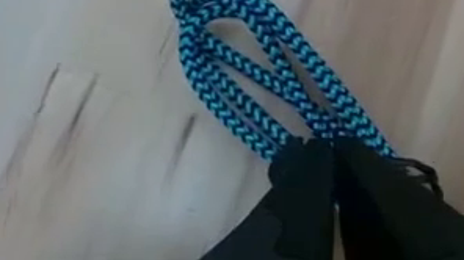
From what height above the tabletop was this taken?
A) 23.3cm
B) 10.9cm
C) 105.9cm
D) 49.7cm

B

